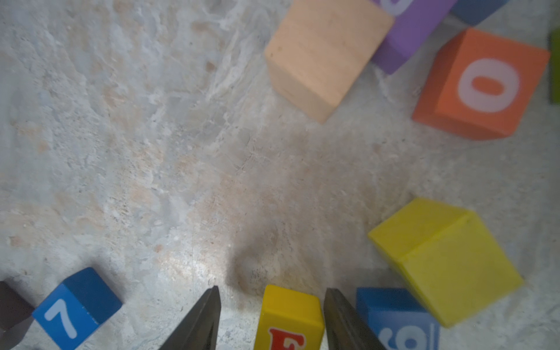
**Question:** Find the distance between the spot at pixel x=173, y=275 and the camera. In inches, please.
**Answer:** 4.4 in

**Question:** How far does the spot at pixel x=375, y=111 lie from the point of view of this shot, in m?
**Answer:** 0.091 m

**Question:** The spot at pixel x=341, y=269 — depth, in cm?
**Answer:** 10.0 cm

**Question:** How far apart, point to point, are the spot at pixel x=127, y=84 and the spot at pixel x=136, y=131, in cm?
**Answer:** 2.2 cm

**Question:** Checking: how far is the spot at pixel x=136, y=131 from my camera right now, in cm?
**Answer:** 10.5 cm

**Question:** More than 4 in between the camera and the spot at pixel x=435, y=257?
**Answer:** no

